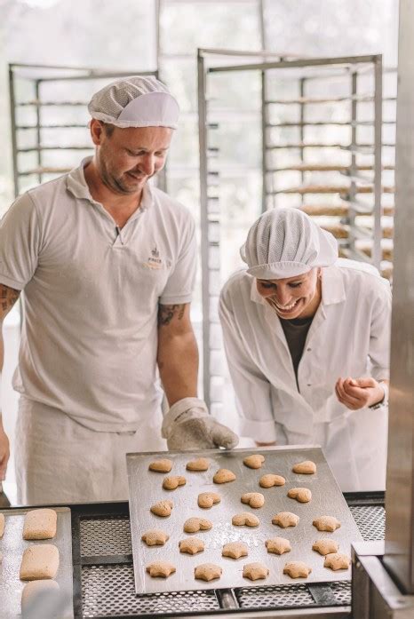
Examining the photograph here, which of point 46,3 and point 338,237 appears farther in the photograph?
point 46,3

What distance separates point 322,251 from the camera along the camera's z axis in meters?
2.24

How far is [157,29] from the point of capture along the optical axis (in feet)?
17.0

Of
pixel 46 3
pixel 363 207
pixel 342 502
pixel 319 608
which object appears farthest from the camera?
pixel 46 3

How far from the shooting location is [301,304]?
225cm

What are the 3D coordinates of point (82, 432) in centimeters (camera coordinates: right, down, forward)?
(-39, 39, 246)

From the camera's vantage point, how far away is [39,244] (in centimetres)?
233

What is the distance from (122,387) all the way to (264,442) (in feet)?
1.60

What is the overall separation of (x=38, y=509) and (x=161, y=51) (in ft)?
13.4

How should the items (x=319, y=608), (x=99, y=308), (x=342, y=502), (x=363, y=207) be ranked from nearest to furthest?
(x=319, y=608)
(x=342, y=502)
(x=99, y=308)
(x=363, y=207)

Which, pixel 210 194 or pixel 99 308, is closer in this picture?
pixel 99 308

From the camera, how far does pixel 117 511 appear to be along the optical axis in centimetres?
179

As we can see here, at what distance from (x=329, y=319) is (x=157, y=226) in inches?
24.3

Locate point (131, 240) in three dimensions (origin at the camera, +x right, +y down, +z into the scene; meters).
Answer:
(-0.23, -0.21, 2.44)

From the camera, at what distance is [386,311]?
2.39 meters

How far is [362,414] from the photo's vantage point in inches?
99.7

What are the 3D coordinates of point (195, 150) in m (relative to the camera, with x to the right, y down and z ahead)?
(-0.08, -1.09, 5.43)

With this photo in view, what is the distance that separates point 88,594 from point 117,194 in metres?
1.29

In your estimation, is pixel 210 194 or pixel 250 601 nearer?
pixel 250 601

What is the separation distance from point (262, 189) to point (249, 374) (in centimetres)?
159

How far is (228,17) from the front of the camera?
5.35 metres

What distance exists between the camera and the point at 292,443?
99.3 inches

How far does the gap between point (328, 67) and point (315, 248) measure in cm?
221
